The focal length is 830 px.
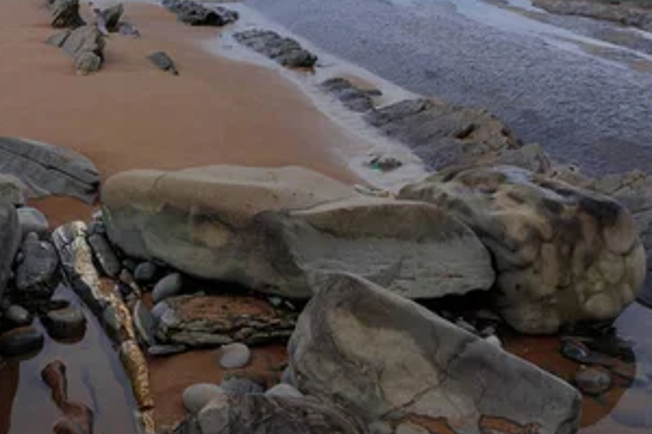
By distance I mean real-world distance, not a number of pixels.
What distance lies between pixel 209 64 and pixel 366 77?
7.13 feet

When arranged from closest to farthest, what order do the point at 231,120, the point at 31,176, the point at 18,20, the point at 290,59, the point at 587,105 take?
the point at 31,176, the point at 231,120, the point at 587,105, the point at 290,59, the point at 18,20

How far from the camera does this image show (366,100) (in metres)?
9.82

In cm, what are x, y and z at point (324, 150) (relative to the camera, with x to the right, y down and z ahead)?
(-1, -61, 763)

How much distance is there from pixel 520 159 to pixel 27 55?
22.2 feet

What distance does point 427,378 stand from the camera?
3533 millimetres

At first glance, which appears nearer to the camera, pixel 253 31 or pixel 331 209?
pixel 331 209

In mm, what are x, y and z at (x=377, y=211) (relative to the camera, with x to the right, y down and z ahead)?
(269, -34, 4500)

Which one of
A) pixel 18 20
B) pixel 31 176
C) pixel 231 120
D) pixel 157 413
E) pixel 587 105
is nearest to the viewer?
pixel 157 413

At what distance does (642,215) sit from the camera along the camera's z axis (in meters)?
6.28

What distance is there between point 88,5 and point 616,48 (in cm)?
976

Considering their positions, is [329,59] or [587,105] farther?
[329,59]

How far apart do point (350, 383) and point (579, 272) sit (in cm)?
183

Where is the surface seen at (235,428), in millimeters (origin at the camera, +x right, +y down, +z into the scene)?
(-351, 810, 3252)

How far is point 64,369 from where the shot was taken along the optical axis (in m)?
3.96

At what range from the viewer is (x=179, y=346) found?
13.8 feet

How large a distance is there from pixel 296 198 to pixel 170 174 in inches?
30.6

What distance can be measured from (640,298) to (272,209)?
252 centimetres

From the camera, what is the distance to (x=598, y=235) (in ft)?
15.9

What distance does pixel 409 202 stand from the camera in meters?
4.57

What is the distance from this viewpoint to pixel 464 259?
4.59 metres

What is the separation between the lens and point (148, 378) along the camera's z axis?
3984mm

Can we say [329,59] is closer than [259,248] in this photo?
No
